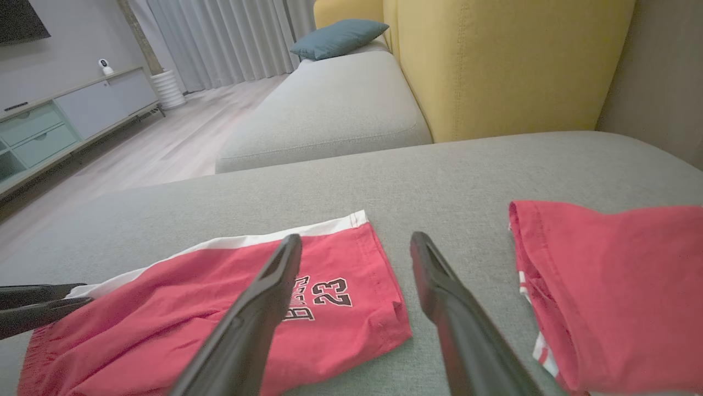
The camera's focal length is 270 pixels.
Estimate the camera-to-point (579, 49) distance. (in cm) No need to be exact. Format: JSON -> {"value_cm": 44}
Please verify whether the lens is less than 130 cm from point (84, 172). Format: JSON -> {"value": false}
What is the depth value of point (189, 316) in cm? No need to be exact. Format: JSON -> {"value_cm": 20}
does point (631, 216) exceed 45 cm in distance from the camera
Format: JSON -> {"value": false}
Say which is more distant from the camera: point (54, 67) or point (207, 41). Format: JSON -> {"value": "point (207, 41)"}
